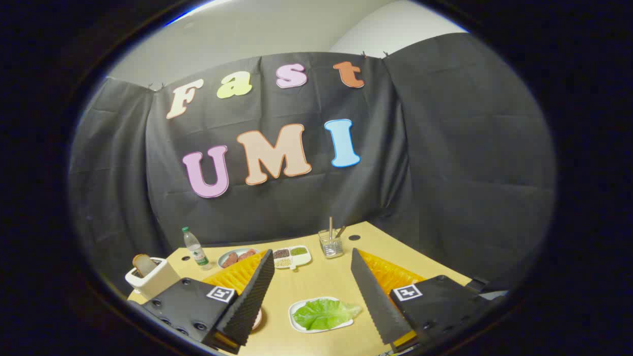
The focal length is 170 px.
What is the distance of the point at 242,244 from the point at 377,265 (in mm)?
942

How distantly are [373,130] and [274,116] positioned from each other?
58.6 cm

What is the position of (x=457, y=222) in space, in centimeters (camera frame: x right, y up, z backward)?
(77.4, -26.5, -63.8)

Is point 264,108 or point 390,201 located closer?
point 264,108

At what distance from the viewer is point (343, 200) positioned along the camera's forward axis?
3.042ft

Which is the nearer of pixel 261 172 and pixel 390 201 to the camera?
pixel 261 172

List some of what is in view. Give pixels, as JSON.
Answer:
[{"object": "green lettuce leaf", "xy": [325, 313]}, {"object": "white toaster", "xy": [151, 278]}, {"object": "water bottle", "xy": [195, 247]}, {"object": "small white tray", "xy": [295, 324]}, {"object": "round plate", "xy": [258, 319]}]

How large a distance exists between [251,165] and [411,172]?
969 mm

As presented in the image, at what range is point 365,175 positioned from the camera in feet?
3.036

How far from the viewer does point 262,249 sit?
70.4 cm

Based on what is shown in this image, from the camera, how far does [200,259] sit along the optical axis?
0.474 m

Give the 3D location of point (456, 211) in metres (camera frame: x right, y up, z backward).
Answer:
(0.760, -0.193, -0.651)

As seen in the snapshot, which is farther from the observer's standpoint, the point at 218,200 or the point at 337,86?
the point at 337,86

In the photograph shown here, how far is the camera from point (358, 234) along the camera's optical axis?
0.759 m

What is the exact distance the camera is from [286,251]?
632mm

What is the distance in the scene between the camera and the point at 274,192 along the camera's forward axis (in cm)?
86.9

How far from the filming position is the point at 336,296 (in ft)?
1.153

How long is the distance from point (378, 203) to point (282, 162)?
62.1 cm
